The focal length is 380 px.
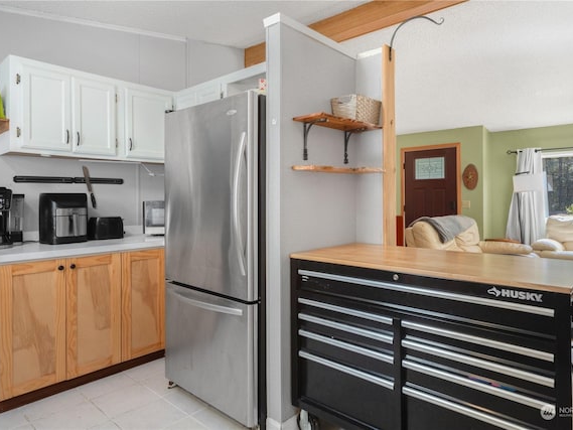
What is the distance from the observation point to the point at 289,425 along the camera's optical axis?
6.35 feet

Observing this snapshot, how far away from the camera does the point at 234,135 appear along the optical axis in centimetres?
193

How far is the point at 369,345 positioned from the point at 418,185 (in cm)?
616

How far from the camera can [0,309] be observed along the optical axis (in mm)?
2139

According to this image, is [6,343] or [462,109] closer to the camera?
[6,343]

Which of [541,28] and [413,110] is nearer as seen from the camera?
[541,28]

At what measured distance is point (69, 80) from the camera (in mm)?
2630

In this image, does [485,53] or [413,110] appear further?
[413,110]

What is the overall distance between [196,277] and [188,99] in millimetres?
1745

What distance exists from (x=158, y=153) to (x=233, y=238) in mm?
1544

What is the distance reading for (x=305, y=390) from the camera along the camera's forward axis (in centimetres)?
189

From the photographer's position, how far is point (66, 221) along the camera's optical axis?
2.66 meters

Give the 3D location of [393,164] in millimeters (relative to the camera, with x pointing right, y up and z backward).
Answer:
(641, 302, -2270)

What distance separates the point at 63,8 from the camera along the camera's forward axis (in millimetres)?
2745

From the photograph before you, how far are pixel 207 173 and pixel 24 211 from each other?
5.18 ft

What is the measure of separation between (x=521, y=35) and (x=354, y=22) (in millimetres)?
1518

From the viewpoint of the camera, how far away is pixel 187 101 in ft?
10.7

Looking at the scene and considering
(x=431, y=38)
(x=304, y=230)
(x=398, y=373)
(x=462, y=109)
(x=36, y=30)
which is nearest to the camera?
(x=398, y=373)

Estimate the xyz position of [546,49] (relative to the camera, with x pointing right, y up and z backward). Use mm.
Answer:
(2409, 1531, -3482)

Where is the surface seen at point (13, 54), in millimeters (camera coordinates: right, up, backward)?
(-1867, 1096, -2634)

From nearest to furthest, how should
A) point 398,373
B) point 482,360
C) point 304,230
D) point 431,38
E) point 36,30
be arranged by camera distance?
point 482,360 → point 398,373 → point 304,230 → point 36,30 → point 431,38

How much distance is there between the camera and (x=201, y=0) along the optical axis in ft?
8.94

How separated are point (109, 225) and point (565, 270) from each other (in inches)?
112
